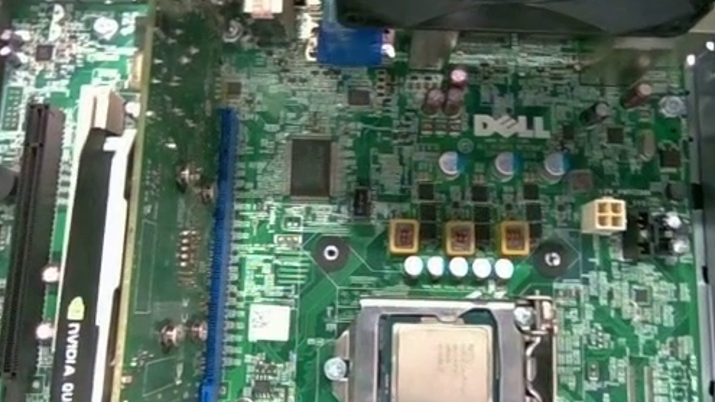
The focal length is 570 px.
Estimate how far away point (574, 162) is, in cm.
20.0
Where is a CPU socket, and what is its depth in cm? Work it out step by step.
Location: (464, 369)
Endpoints: (347, 375), (555, 375)
Apparent size = 555 − 347 = 208 px
Real size ≈ 6.9 cm
Depth = focal length × real size / apparent size = 570 × 6.9 / 208 = 18.9 cm
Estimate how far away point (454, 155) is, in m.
0.19
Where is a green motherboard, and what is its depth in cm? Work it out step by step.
Location: (361, 181)
Endpoints: (56, 210), (691, 212)
Apparent size = √((691 − 56)² + (212 − 210)²) = 635 px
Real size ≈ 21.8 cm
Depth = focal length × real size / apparent size = 570 × 21.8 / 635 = 19.6 cm
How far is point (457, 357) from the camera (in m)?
0.18
